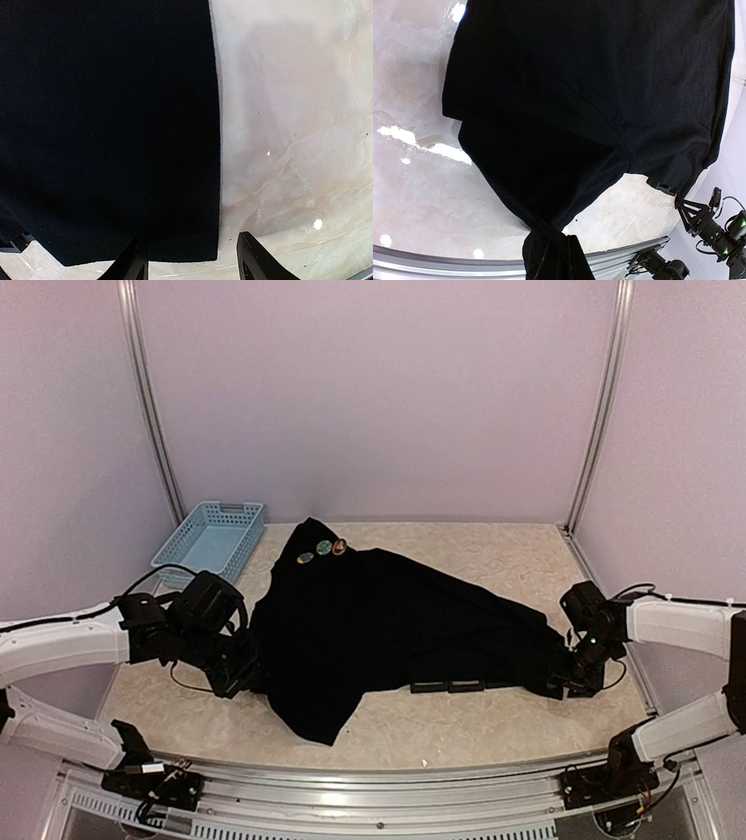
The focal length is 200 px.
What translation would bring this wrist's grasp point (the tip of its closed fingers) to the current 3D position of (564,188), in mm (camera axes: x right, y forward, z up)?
(5, 89, 6)

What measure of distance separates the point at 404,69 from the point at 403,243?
0.15 metres

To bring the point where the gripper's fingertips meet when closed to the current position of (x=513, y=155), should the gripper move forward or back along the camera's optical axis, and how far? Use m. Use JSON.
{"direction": "forward", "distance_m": 0.062}

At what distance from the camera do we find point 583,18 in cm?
13.8

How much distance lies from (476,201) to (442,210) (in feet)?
0.10

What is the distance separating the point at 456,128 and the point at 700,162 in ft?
1.74

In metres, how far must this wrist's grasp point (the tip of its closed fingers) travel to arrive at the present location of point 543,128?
0.09

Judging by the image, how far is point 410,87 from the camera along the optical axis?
0.327ft

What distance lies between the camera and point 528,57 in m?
0.13

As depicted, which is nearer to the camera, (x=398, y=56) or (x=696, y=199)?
(x=398, y=56)

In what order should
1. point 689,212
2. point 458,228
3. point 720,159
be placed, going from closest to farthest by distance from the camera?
point 458,228
point 689,212
point 720,159

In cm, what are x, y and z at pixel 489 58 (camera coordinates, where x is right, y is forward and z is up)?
(-4.4, 11.7, 5.0)

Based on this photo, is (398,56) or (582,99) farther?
(582,99)

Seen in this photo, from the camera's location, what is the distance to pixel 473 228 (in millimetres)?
163

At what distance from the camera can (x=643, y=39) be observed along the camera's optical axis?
18.0cm

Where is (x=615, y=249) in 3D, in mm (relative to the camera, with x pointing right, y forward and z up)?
(116, 364, -229)

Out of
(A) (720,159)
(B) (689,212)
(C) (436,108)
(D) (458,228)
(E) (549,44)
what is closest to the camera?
(C) (436,108)

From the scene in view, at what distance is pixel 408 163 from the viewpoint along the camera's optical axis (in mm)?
114

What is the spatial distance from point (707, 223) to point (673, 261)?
0.619ft

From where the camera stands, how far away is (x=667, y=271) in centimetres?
43.5

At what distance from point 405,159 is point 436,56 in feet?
0.24

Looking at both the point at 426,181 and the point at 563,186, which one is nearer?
the point at 426,181

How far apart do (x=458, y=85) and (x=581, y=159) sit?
125mm

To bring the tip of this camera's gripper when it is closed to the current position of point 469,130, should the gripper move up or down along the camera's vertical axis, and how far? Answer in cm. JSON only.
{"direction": "up", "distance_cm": 5.8}

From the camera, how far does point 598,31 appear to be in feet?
0.49

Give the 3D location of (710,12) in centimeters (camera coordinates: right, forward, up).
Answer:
(25.4, 22.7, 20.9)

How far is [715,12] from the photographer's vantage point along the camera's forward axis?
235mm
